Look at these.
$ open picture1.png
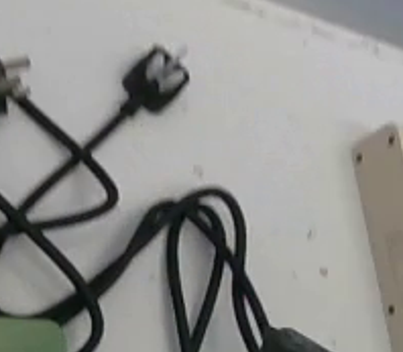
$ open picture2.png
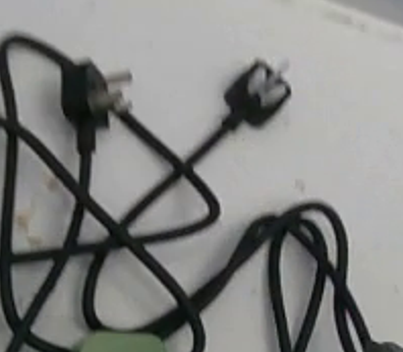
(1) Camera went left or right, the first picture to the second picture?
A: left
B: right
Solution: A
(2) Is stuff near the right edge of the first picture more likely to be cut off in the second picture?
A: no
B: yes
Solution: B
